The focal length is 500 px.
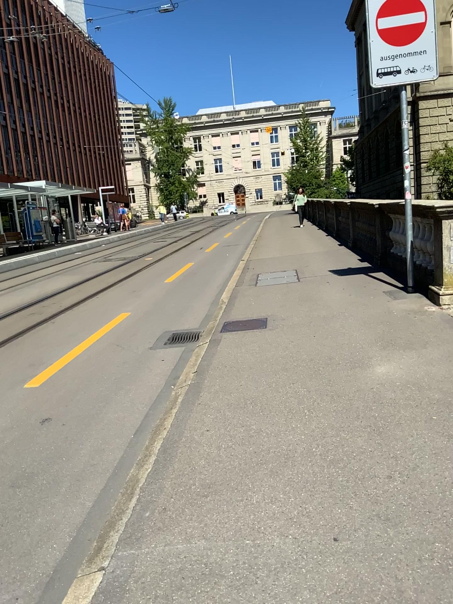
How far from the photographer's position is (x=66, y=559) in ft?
7.19

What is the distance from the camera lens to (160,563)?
6.59ft

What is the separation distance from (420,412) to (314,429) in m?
0.65

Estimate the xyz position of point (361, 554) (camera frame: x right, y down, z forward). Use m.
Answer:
(0.51, 0.97, 1.91)

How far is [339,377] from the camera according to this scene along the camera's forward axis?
3.69 metres

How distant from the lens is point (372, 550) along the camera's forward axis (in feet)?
6.33

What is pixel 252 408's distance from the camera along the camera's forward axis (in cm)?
337

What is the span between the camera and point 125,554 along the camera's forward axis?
210cm

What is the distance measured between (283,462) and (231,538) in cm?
61

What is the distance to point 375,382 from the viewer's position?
11.6 feet

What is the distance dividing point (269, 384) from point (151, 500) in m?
1.49

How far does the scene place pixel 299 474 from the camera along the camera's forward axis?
2.50 m

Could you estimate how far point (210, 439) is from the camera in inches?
119

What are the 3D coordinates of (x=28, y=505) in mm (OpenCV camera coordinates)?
(-1070, 1100, 2703)

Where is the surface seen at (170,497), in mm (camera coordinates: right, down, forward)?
(-283, 971, 2471)
